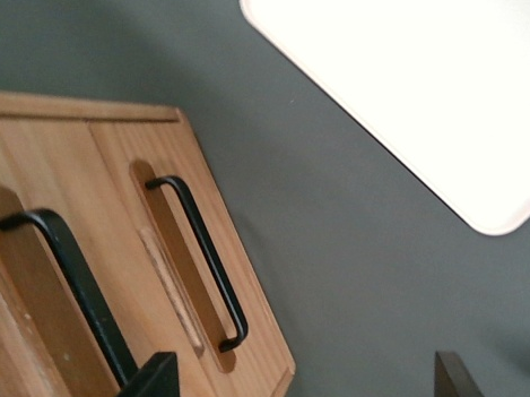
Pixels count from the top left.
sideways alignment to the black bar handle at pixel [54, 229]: Left by 14.3 cm.
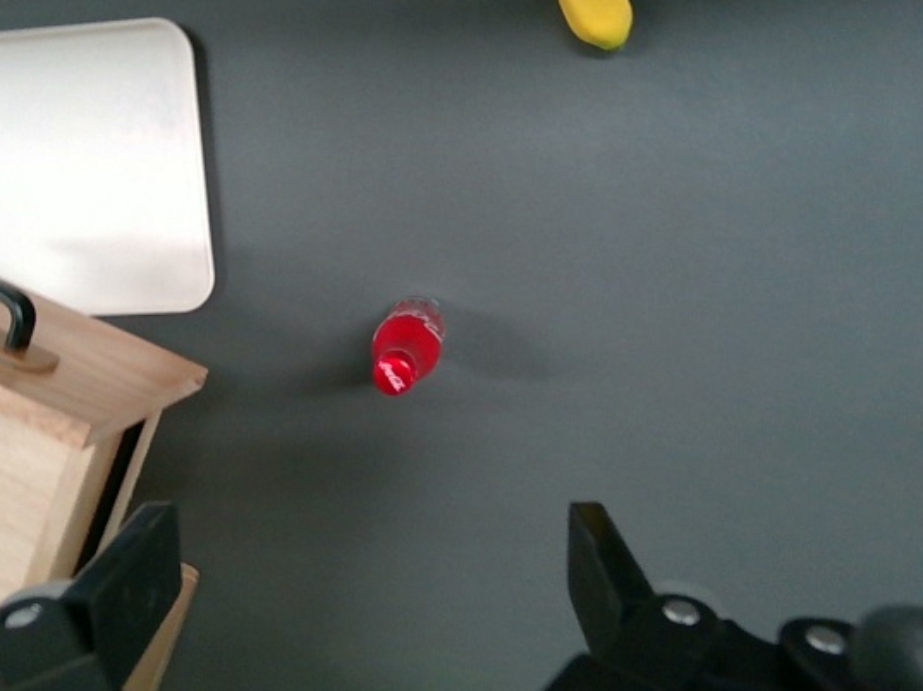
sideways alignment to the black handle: Left by 21.3 cm.
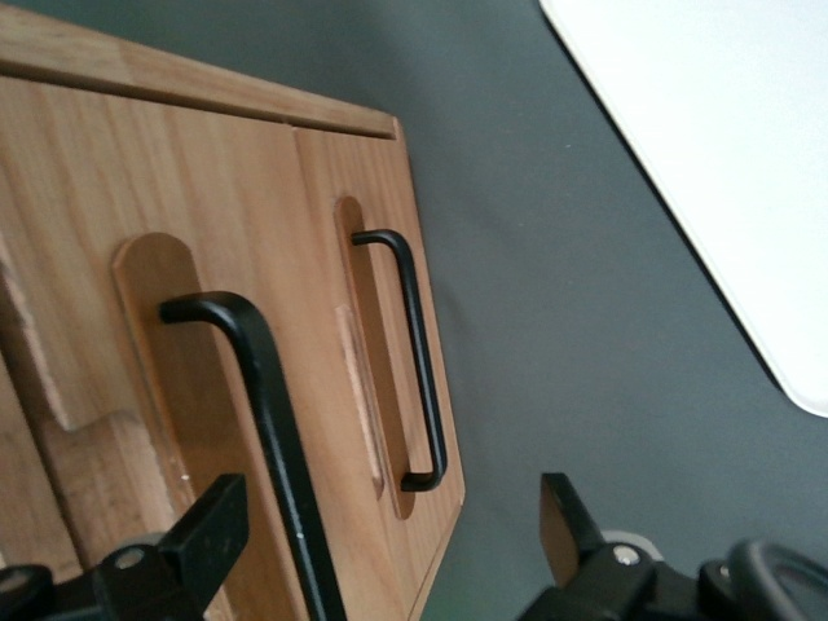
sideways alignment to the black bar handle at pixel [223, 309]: Left by 4.9 cm.
